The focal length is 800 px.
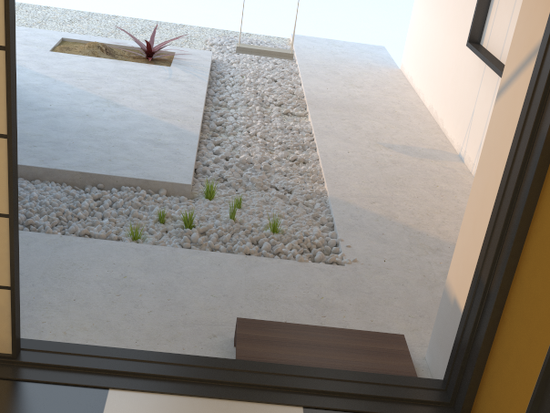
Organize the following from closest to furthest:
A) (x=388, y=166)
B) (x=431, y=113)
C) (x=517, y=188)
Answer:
(x=517, y=188) < (x=388, y=166) < (x=431, y=113)

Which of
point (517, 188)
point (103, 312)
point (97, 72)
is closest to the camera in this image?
point (517, 188)

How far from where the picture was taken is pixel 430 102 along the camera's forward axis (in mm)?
7055

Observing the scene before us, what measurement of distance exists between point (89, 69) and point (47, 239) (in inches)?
116

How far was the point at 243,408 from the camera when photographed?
2664 millimetres

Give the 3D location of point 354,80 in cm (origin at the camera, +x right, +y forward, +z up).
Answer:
(75, 770, 117)

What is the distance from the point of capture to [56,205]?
4.26 m

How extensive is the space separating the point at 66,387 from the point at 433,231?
2615 mm

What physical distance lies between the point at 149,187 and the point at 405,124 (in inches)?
106

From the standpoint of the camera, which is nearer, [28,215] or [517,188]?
[517,188]

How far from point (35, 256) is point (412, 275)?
72.8 inches

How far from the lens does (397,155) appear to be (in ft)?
19.1

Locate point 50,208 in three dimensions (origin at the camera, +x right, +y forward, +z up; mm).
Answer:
(-1168, 4192, -11)

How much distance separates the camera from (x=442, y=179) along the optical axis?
5.49 metres

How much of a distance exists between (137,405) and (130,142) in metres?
2.77

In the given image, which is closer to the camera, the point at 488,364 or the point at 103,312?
the point at 488,364

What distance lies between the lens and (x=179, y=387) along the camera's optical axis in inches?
107

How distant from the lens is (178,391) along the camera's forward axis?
2693 millimetres

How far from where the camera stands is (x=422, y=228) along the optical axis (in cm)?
466

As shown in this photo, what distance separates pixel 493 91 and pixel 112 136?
99.4 inches

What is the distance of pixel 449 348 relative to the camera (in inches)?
121

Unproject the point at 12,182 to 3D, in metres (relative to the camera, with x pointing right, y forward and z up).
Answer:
(-0.80, 2.46, 0.07)

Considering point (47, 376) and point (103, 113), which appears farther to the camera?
point (103, 113)
